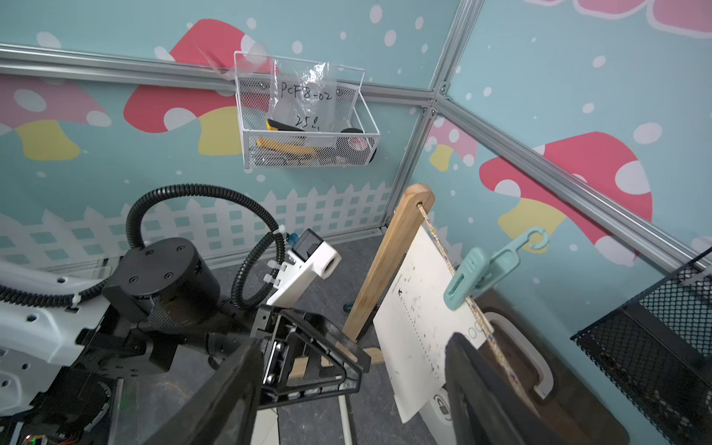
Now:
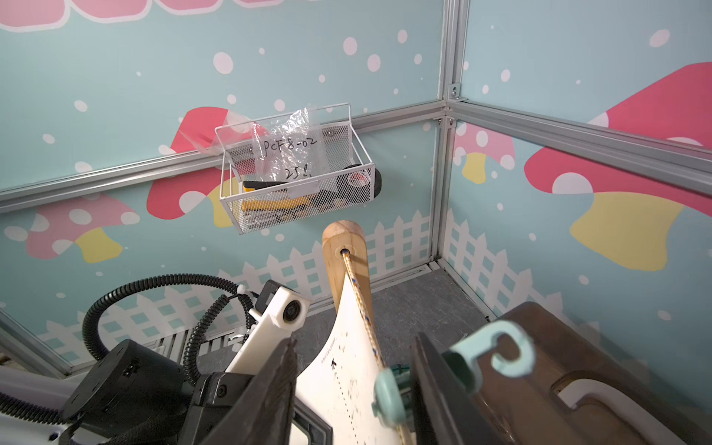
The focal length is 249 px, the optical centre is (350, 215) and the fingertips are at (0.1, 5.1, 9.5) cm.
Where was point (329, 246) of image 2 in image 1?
[414, 198]
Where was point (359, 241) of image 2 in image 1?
[431, 199]
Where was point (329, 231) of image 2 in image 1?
[415, 188]
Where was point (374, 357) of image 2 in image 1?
[449, 274]
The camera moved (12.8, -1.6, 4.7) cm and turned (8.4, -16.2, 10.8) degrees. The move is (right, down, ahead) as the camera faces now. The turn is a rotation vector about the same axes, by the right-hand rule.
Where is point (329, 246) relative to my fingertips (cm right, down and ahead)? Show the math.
Match in image 1: (414, 198)
Lens distortion: small
With the camera's turn undone = (414, 198) rotated by (-8.4, 16.2, -10.8) degrees = (495, 214)
Parallax in x = 495 - 329 = 166 px
Pixels from centre = 495 - 350 = 145 px
Depth = (focal length * move right - pixels from centre * move ahead) / parallax = (249 * 12.8 - 145 * 4.7) / 166 = (3187.2 - 681.5) / 166 = 2505.7 / 166 = 15.1 cm
Right of the camera ~ -1.3 cm
Down from the camera ~ 1.7 cm
From the fingertips = (right, down, depth) - fingertips = (-1.3, 1.7, 15.1) - (0.1, 5.1, 9.5) = (-1.4, -3.4, 5.6) cm
Is that point where the fingertips would close? no
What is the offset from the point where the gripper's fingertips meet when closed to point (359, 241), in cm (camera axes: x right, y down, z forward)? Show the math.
Match in image 1: (431, 199)
Lens distortion: small
With the camera's turn undone = (431, 199) rotated by (-8.4, 16.2, -10.8) degrees = (517, 212)
Parallax in x = 517 - 359 = 158 px
Pixels from centre = 517 - 350 = 167 px
Depth = (focal length * move right - pixels from centre * move ahead) / parallax = (249 * 12.8 - 167 * 4.7) / 158 = (3187.2 - 784.9) / 158 = 2402.3 / 158 = 15.2 cm
Right of the camera = (x - centre x) * depth / focal length = (359 - 350) * 15.2 / 249 = 0.5 cm
Down from the camera = (y - centre y) * depth / focal length = (241 - 215) * 15.2 / 249 = 1.6 cm
From the fingertips = (right, down, depth) - fingertips = (0.5, 1.6, 15.2) - (0.1, 5.1, 9.5) = (0.4, -3.5, 5.7) cm
Is that point where the fingertips would close? no
